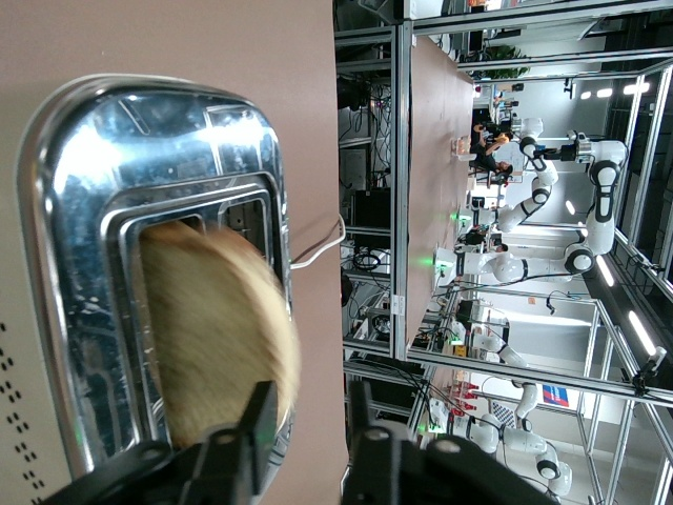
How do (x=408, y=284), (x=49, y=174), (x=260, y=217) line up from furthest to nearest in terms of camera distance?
(x=408, y=284)
(x=260, y=217)
(x=49, y=174)

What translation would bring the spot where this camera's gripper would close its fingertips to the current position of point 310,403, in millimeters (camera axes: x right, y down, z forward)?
(-42, 216, 588)

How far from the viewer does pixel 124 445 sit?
15.3 cm

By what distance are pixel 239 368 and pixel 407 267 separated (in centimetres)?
135.9

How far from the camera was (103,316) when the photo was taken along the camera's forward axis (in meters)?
0.141

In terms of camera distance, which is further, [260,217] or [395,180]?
[395,180]

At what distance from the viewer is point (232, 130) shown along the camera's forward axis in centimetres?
19.6

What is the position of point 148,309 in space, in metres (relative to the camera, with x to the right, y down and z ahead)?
(-0.081, 0.024, 0.172)

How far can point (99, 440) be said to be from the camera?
145 millimetres

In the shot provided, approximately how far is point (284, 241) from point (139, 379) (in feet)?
0.397

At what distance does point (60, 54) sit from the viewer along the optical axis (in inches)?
11.41

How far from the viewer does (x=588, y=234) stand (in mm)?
1816

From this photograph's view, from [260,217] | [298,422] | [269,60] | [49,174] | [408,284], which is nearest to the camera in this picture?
[49,174]

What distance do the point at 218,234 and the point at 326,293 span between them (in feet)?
1.997

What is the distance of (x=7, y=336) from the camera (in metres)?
0.135

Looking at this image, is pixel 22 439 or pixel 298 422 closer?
pixel 22 439

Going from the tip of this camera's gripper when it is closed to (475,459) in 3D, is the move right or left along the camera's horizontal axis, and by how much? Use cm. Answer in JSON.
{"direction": "right", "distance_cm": 4.6}

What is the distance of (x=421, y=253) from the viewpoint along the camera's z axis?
1704mm

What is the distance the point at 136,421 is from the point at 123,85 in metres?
0.126

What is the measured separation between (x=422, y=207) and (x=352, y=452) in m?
1.580

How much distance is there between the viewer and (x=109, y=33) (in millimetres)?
324

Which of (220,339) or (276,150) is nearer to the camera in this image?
(220,339)

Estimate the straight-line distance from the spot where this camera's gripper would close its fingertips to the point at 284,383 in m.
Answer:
0.016

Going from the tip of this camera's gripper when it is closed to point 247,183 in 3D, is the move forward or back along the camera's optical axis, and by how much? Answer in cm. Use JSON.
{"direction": "forward", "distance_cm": 4.9}

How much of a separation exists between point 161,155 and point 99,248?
4.3cm

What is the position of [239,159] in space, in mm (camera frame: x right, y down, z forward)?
(-50, -47, 203)

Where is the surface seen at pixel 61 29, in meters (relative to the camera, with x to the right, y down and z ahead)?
(-0.199, -0.161, 0.289)
